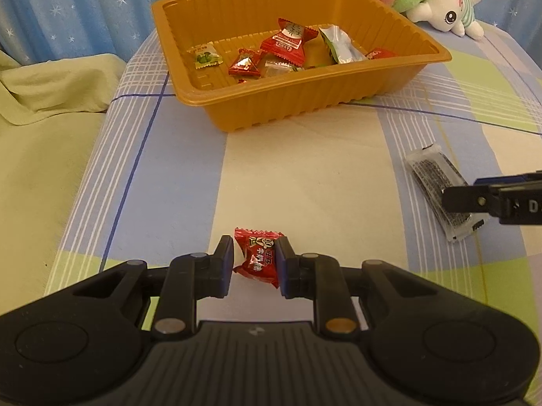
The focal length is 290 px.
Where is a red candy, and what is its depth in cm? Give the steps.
Pixel: (255, 244)
Opposite edges: (254, 279), (259, 230)
Size in pixels = √((259 − 254)² + (279 − 230)²) = 49 px
True size ≈ 2.8 cm
Depth = focal length × true size ÷ size in pixels = 290 × 2.8 ÷ 49 = 16.6 cm
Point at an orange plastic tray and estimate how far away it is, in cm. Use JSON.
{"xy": [234, 18], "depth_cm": 33.0}
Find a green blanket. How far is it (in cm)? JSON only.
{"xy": [25, 127], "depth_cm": 74.6}
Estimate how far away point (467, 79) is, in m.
0.328
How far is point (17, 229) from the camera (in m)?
0.546
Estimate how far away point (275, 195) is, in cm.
22.3
